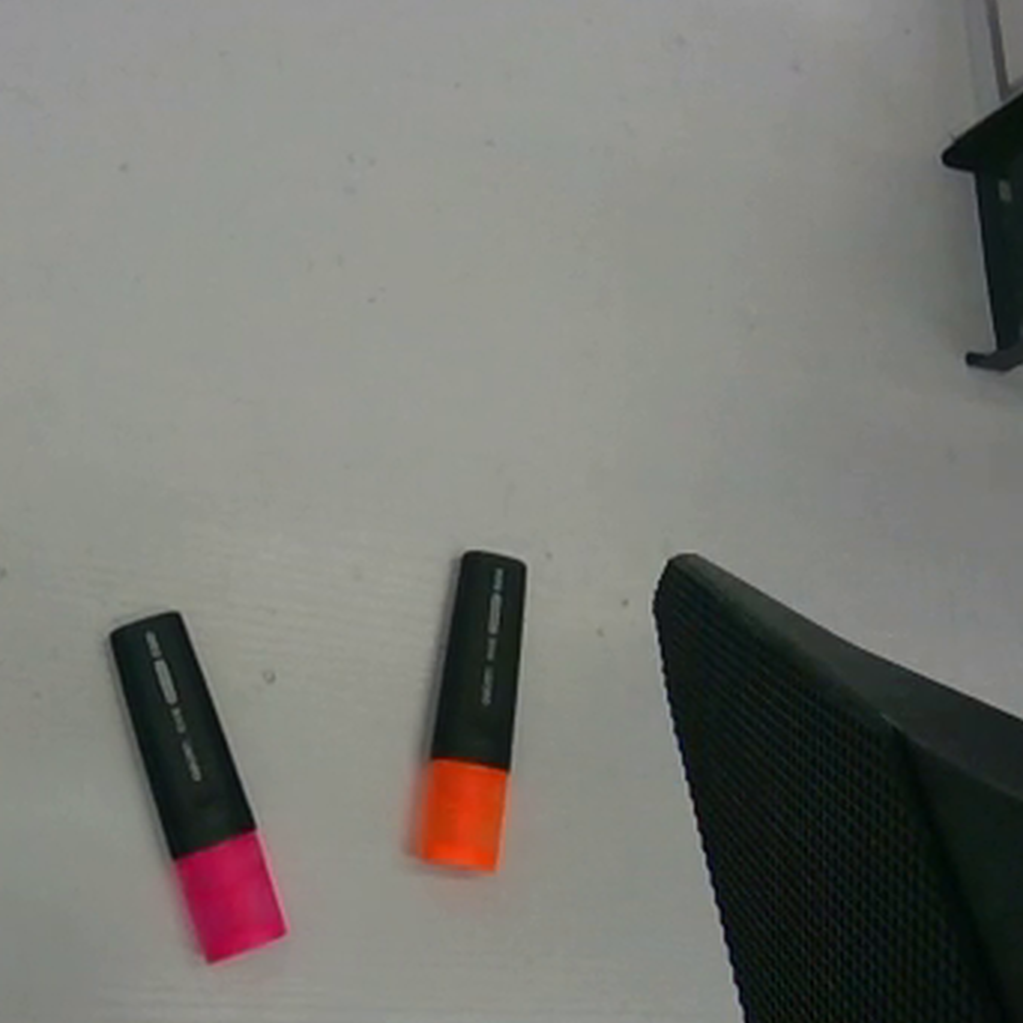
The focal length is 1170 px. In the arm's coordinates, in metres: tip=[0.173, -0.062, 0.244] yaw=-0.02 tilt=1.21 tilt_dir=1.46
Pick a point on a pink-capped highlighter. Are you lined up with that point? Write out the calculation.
Pink-capped highlighter: at (201, 803)
Going straight down, the gripper lands at: (142, 791)
Error right in the picture ≈ 0.017 m
Error up in the picture ≈ -0.005 m
Picture right, in the arm's axes = (cos(yaw), sin(yaw)) = (cos(-0.02), sin(-0.02)) = (1.000, -0.020)
Picture up, in the arm's axes = (-sin(yaw), cos(yaw)) = (0.020, 1.000)
Move = error right × picture right + error up × picture up = 0.017 × (1.000, -0.020) + (-0.005) × (0.020, 1.000) = (0.017, -0.005) m
New position = tip + move = (0.173, -0.062) + (0.017, -0.005) = (0.190, -0.067) m
Length of the move = √(0.017² + (-0.005)²) = 0.018 m
Lined up (within 0.02 m)? 0.018 < 0.02, so yes
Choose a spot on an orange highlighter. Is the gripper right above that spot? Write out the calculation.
Orange highlighter: at (468, 773)
Going straight down, the gripper lands at: (142, 791)
Error right in the picture ≈ 0.102 m
Error up in the picture ≈ 0.006 m
Picture right, in the arm's axes = (cos(yaw), sin(yaw)) = (cos(-0.02), sin(-0.02)) = (1.000, -0.020)
Picture up, in the arm's axes = (-sin(yaw), cos(yaw)) = (0.020, 1.000)
Move = error right × picture right + error up × picture up = 0.102 × (1.000, -0.020) + 0.006 × (0.020, 1.000) = (0.102, 0.004) m
New position = tip + move = (0.173, -0.062) + (0.102, 0.004) = (0.275, -0.058) m
Length of the move = √(0.102² + 0.004²) = 0.102 m
Lined up (within 0.02 m)? 0.102 ≥ 0.02, so no
